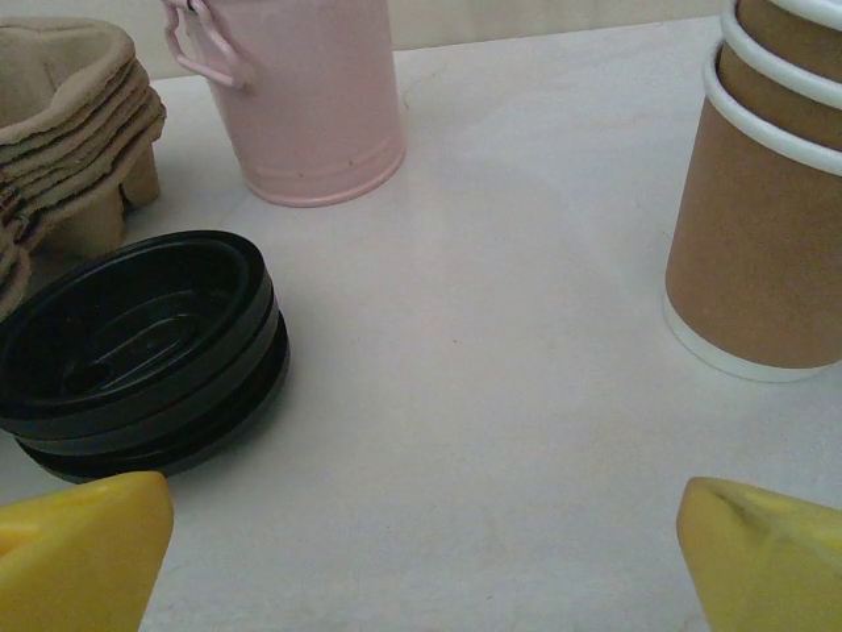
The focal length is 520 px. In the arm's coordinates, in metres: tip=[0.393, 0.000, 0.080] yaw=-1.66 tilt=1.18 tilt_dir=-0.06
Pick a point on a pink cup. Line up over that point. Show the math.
Pink cup: pixel (299, 71)
Spot straight below the gripper: (441, 591)
Gap right in the image: about -0.052 m
Gap up in the image: about 0.177 m
Image right, in the arm's axes = (cos(yaw), sin(yaw)) = (cos(-1.66), sin(-1.66)) = (-0.089, -0.996)
Image up, in the arm's axes = (-sin(yaw), cos(yaw)) = (0.996, -0.089)
Move = gap right * image right + gap up * image up = -0.052 * (-0.089, -0.996) + 0.177 * (0.996, -0.089) = (0.181, 0.036) m
Goal = tip + move = (0.393, 0.000) + (0.181, 0.036) = (0.574, 0.036) m
Distance to move = sqrt(0.181^2 + 0.036^2) = 0.185 m
Lined up before moving (within 0.02 m)? 0.185 >= 0.02, so no
